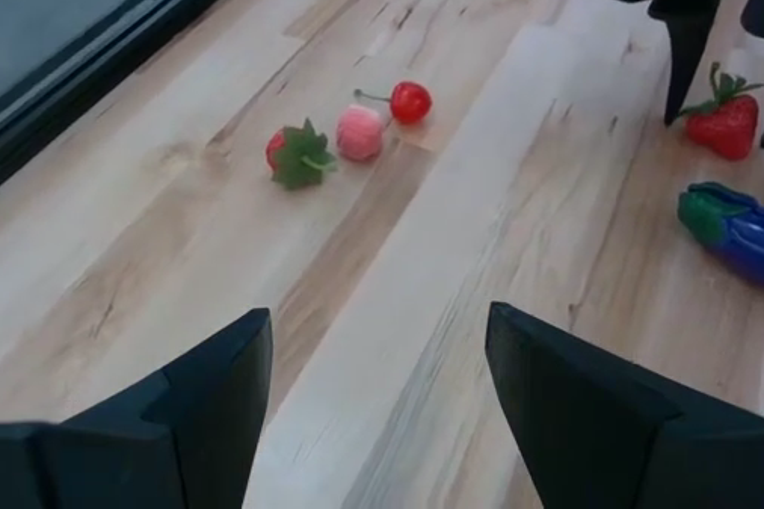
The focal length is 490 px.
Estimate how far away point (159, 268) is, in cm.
26.1
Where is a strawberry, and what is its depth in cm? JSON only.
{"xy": [723, 118], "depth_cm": 27.0}
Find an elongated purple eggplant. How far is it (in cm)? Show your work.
Location: (757, 237)
Endpoints: (733, 270), (760, 205)
Apparent span = √((760 − 733)² + (270 − 205)²) = 70 px
Physical span ≈ 3.1 cm
Distance from the camera = focal length × physical span / apparent span = 490 × 3.1 / 70 = 21.7 cm
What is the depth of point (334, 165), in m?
0.27
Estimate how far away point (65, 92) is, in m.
0.32
